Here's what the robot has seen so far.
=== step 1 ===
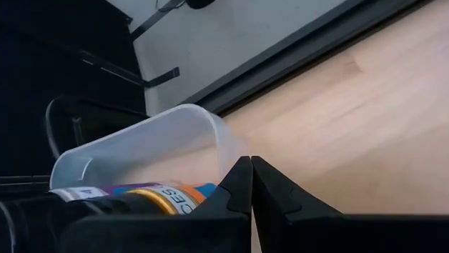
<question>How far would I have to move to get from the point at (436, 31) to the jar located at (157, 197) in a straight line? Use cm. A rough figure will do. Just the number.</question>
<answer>17</answer>
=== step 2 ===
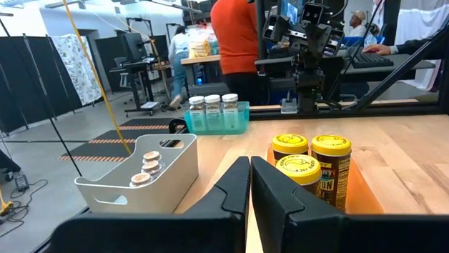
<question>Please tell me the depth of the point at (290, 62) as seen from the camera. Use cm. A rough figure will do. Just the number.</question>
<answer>127</answer>
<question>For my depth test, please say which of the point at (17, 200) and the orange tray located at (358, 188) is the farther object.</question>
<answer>point at (17, 200)</answer>
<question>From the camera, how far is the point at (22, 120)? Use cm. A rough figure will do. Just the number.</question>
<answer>429</answer>
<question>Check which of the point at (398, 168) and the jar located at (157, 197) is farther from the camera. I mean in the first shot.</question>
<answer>point at (398, 168)</answer>
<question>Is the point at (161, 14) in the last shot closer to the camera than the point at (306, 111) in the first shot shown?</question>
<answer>no</answer>
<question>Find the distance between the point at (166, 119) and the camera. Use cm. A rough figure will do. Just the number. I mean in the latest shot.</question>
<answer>383</answer>
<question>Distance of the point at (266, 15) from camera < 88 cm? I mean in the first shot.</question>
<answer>no</answer>
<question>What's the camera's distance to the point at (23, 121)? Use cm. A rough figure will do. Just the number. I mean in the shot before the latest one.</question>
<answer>74</answer>
